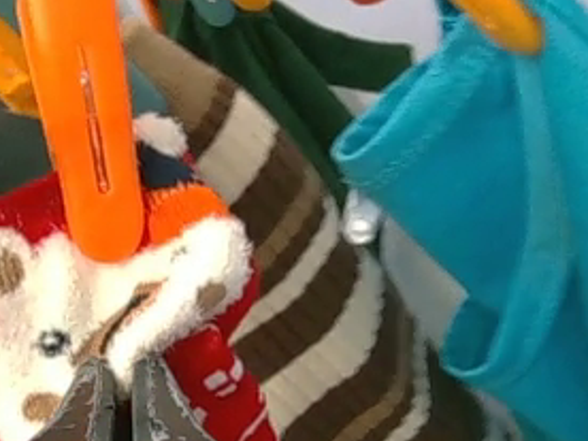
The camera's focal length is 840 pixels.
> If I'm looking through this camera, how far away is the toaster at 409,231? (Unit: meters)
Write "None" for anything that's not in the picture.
None
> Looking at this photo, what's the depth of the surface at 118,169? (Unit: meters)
0.150 metres
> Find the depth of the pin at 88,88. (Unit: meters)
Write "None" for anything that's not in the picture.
0.146 metres
